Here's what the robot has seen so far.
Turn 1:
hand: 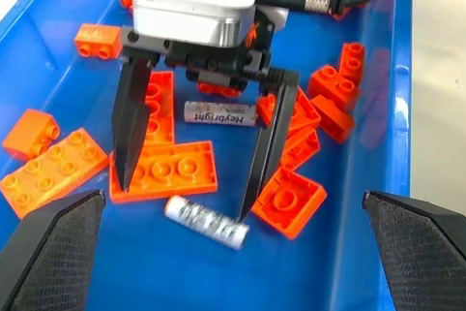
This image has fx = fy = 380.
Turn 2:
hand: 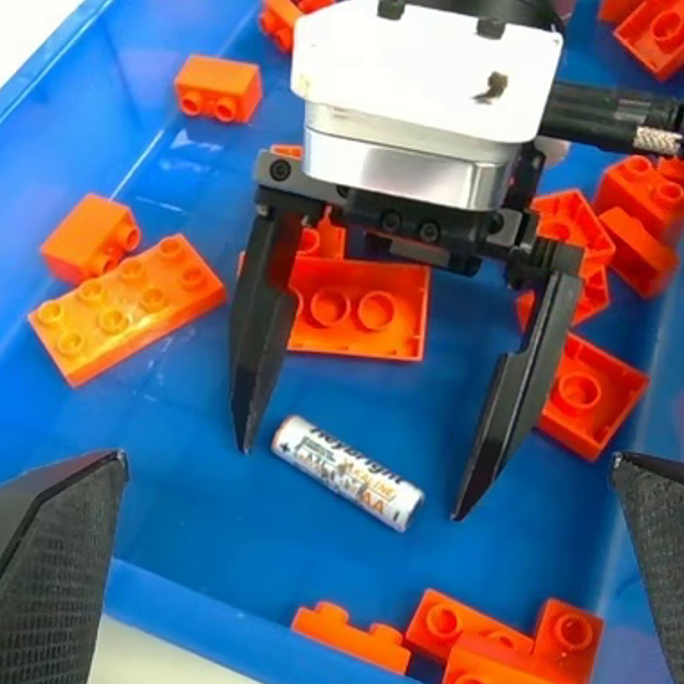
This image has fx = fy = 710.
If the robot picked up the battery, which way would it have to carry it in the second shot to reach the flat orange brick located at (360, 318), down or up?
up

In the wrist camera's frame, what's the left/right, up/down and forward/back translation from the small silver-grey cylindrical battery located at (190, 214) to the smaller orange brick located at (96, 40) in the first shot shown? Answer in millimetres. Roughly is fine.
69 to the left; 116 up; 63 forward

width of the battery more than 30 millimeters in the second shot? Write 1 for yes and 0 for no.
0

